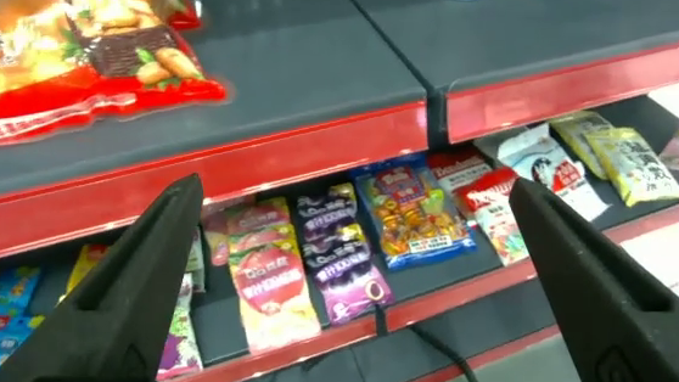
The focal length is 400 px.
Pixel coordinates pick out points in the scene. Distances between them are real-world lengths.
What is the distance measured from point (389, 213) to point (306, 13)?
1.313ft

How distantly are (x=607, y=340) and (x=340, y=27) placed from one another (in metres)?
0.38

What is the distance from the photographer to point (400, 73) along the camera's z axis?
1.136 ft

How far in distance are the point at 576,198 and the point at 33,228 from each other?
2.745 feet

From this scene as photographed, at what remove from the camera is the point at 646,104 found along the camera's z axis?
1.01 meters

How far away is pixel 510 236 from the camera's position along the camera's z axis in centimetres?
72.8

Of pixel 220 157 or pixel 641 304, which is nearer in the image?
pixel 641 304

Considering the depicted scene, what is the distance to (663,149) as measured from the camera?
905mm

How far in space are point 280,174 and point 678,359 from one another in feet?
0.88

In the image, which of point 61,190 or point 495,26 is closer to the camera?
point 61,190

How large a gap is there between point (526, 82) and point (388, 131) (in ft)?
0.42

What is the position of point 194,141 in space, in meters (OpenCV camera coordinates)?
(-0.104, -0.034, 0.284)

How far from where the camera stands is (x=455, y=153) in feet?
2.81

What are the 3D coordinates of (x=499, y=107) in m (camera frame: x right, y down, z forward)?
(0.136, -0.070, 0.348)

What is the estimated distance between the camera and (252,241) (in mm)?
684

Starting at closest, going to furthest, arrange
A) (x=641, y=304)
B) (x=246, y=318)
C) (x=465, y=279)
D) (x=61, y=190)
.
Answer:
(x=641, y=304), (x=61, y=190), (x=246, y=318), (x=465, y=279)

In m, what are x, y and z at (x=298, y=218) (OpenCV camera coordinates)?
(-0.077, 0.053, 0.743)

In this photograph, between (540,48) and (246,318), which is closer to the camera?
(540,48)

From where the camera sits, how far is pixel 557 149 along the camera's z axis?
2.718 feet

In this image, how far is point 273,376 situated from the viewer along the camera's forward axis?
3.075 ft

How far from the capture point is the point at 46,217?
0.865 feet

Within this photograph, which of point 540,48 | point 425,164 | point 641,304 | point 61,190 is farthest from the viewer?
point 425,164

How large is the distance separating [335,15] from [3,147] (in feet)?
1.01
